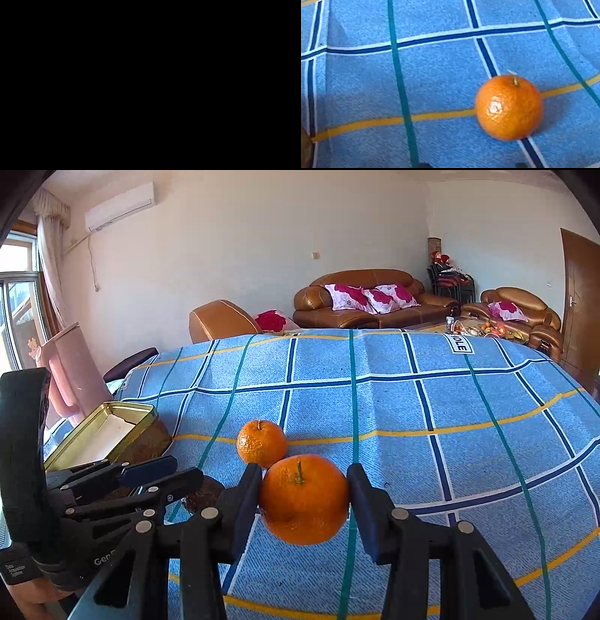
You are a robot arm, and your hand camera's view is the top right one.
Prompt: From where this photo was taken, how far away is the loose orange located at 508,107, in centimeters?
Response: 16.3

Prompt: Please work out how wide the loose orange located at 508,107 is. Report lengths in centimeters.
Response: 4.6

